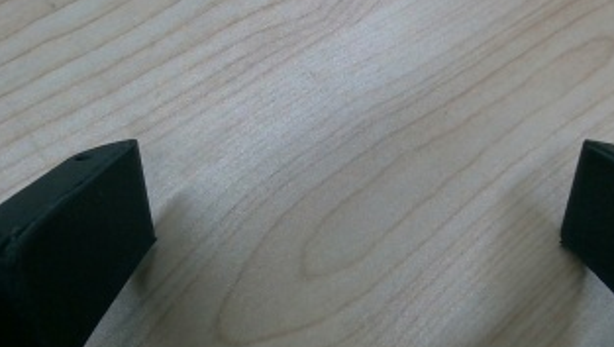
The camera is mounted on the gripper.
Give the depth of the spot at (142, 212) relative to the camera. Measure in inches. around 3.3 inches
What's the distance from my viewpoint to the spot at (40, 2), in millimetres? around 123 millimetres
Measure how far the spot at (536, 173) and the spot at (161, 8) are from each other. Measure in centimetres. around 10.9 centimetres
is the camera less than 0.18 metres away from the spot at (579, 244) yes
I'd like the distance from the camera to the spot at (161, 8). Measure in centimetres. around 12.1 centimetres
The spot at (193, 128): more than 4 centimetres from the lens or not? yes
